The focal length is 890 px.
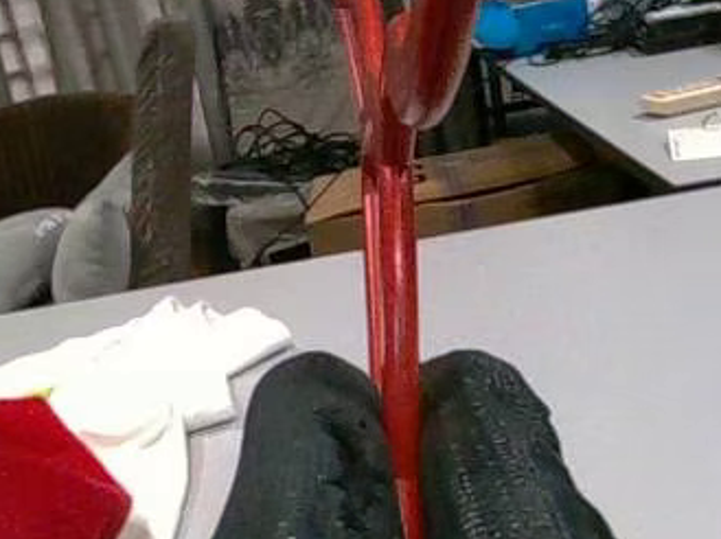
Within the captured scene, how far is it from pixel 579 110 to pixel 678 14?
1.098 feet

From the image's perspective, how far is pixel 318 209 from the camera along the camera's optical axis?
1378 mm

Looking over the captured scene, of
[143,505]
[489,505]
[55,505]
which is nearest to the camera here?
[489,505]

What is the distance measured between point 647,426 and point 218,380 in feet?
0.737

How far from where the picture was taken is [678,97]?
0.870m

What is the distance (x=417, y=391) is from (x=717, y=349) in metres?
0.385

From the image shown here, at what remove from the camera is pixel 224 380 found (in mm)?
485

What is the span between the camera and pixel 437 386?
0.085 meters

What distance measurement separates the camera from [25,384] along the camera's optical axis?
0.492 metres

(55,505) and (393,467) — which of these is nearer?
(393,467)

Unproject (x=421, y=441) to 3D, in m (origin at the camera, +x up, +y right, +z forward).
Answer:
(-0.016, 0.005, 0.080)

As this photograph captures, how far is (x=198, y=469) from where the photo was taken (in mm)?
419

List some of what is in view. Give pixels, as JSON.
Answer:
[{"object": "red bar", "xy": [388, 259]}]

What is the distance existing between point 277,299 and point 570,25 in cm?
92.3

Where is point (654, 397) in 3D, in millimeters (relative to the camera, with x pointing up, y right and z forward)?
(-58, 131, 402)

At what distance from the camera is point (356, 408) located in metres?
0.081

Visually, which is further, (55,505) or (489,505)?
(55,505)

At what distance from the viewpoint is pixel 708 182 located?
68.3cm
